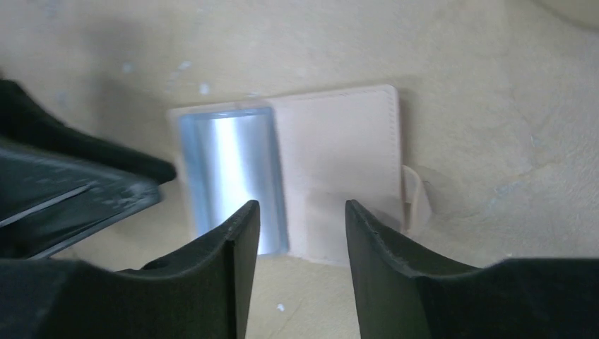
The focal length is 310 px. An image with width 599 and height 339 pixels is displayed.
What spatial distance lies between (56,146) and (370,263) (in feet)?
0.720

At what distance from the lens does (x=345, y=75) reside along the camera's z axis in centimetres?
17.0

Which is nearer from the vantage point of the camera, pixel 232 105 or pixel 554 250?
pixel 554 250

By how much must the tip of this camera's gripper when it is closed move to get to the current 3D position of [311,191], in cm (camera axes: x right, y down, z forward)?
(0.5, -0.5, 4.2)

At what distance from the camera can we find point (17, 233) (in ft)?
0.511

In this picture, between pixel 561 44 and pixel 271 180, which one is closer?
pixel 561 44

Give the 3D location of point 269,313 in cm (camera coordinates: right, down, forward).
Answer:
(-2.7, 10.5, 23.3)

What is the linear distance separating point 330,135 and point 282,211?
60 millimetres

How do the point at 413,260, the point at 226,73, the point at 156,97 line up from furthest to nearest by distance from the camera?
1. the point at 156,97
2. the point at 226,73
3. the point at 413,260

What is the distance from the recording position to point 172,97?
0.217 meters

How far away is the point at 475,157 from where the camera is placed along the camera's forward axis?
15.6 centimetres

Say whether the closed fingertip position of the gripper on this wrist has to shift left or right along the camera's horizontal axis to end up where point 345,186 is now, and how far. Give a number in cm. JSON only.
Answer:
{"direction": "right", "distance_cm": 2.6}

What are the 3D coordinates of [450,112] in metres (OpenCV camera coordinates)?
(0.074, -0.032, 0.156)

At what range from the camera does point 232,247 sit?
91mm

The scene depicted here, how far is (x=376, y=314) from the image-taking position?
0.085 meters

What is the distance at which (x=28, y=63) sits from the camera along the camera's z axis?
0.266m

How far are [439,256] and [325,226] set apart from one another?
11.5cm

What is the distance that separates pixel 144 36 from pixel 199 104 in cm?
6.4

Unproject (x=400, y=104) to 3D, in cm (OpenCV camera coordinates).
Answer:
(5.1, -3.7, 16.4)

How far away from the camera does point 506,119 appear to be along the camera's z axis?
0.484 ft

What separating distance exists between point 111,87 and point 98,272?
247 mm

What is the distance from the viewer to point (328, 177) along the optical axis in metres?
0.185

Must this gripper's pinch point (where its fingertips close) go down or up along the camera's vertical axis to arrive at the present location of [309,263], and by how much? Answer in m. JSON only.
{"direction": "down", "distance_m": 0.045}

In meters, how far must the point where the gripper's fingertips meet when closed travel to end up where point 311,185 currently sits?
0.042

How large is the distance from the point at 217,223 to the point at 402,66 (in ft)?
0.526

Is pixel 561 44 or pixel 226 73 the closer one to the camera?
pixel 561 44

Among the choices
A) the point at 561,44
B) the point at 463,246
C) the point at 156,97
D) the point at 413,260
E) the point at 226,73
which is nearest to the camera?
the point at 413,260
